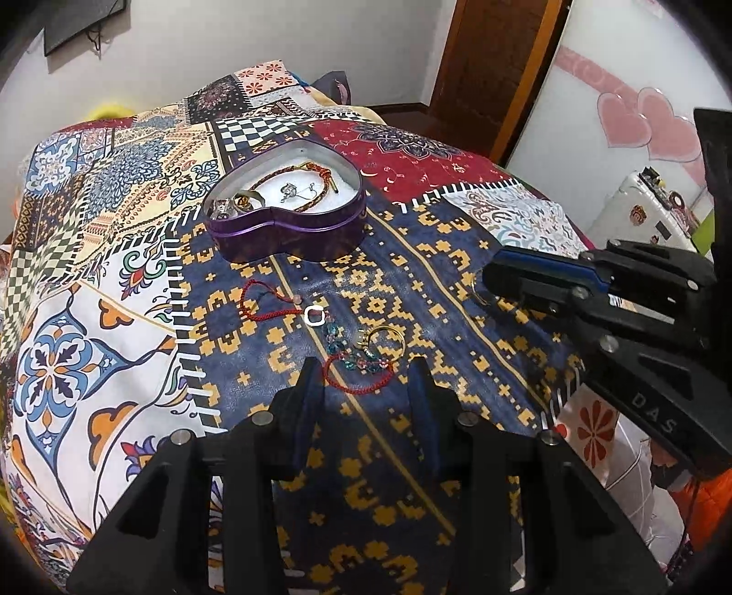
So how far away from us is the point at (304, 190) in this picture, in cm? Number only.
17.0
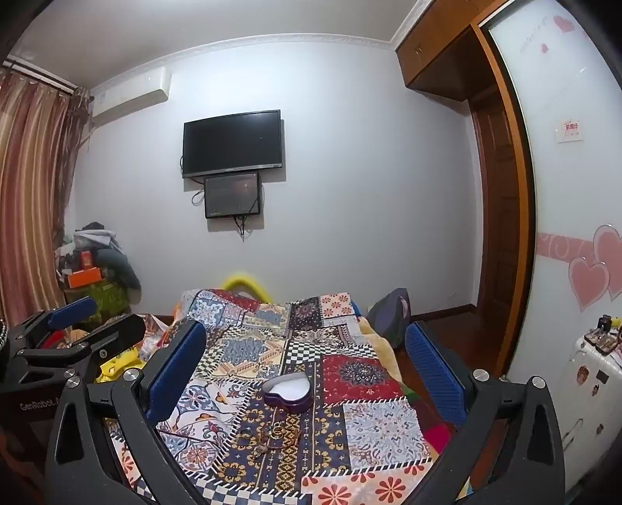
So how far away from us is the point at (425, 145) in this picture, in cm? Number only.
164.3
